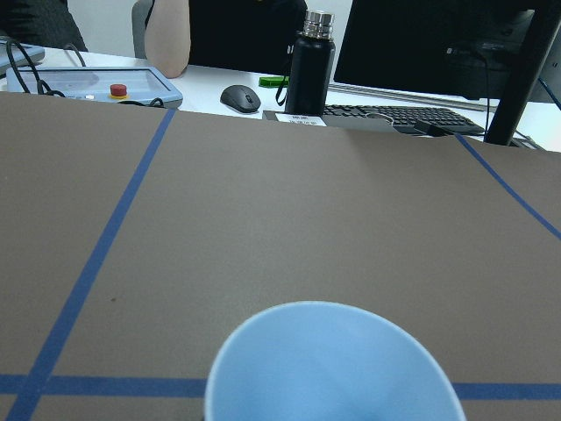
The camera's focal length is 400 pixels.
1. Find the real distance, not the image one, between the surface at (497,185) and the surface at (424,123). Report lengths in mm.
315 mm
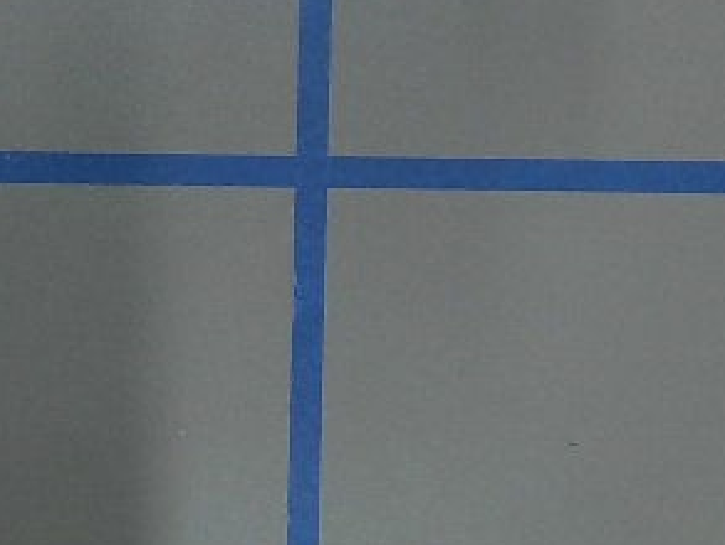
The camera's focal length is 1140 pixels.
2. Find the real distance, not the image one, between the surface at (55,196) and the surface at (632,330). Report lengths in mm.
187 mm
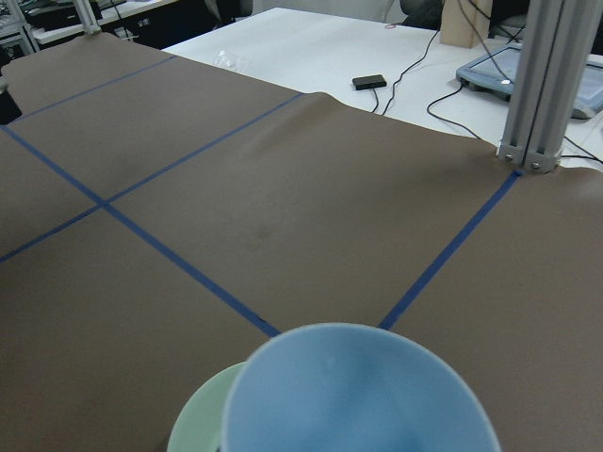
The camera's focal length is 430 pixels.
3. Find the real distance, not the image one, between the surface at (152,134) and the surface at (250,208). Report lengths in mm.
290 mm
